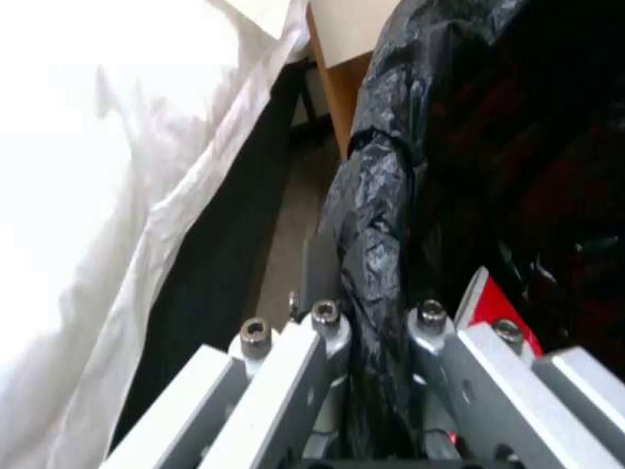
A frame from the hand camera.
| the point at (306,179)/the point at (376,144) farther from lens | the point at (306,179) |
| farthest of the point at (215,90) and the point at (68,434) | the point at (215,90) |
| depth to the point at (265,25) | 40.9 cm |
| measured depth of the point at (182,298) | 35.9 cm |
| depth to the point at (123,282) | 24.4 cm |
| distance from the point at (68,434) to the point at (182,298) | 17.6 cm |
